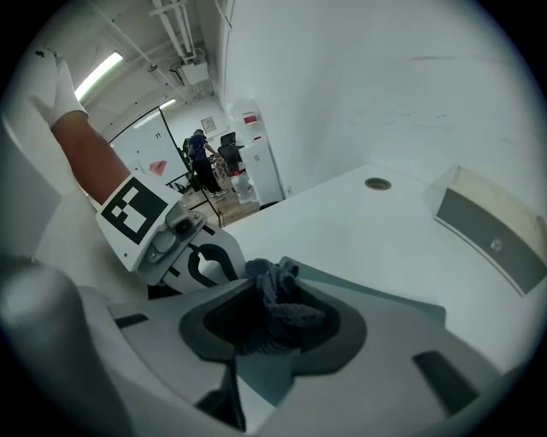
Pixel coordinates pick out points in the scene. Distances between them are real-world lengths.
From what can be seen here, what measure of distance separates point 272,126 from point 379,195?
1.002 meters

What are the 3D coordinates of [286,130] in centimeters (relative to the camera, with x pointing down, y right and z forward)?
(-57.2, 8.6, 75.4)

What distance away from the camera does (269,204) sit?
1454 millimetres

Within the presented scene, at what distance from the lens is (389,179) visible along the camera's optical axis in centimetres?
25.9

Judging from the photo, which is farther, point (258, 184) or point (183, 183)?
point (183, 183)

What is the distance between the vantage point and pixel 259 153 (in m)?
1.193

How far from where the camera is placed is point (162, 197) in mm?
107

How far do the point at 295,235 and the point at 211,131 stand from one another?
4.530m

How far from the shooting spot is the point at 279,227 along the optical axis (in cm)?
25.0

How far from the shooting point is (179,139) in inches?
120.72

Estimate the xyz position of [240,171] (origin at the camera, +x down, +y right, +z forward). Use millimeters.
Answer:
(-653, -482, 1789)

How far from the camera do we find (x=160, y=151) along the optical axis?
1042mm

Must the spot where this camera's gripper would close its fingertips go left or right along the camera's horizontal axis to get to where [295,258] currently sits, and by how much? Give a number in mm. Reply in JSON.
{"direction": "right", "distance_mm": 39}

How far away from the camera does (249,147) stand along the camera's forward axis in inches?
44.87

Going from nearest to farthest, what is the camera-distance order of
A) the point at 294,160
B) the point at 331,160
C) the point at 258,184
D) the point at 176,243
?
the point at 176,243, the point at 331,160, the point at 294,160, the point at 258,184

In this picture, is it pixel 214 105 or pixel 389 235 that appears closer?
pixel 389 235

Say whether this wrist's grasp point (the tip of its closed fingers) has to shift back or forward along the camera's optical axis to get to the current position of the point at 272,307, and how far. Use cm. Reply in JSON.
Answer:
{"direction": "back", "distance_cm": 3.0}

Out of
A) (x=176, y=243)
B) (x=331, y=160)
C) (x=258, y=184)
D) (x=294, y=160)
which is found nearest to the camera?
(x=176, y=243)

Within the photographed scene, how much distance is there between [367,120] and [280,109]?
0.612 meters

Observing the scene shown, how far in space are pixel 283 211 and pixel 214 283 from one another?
202 millimetres

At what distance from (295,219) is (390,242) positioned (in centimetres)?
16.8

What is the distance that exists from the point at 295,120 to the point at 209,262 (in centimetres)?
77.8

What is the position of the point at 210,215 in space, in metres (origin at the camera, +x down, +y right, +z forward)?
(-0.019, -1.053, 2.028)

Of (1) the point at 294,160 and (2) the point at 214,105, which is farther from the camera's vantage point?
(2) the point at 214,105

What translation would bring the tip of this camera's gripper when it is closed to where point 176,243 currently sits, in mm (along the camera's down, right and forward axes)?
(-24, -97, 11)

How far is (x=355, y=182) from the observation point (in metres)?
0.297

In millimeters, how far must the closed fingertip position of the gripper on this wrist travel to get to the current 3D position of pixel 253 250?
117
